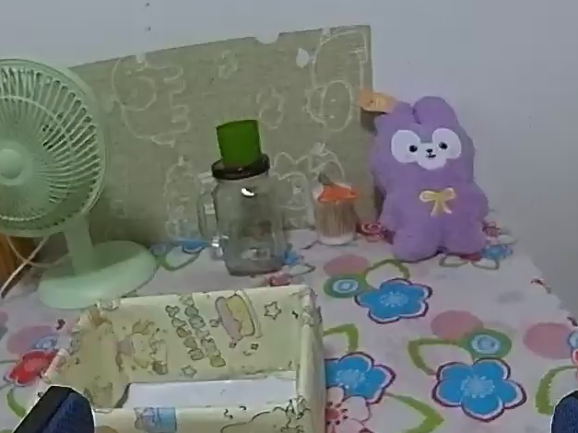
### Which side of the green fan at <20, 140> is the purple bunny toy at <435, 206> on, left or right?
Right

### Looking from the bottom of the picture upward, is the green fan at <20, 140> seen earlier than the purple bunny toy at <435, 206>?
No

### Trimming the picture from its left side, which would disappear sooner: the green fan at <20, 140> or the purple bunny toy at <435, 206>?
The green fan

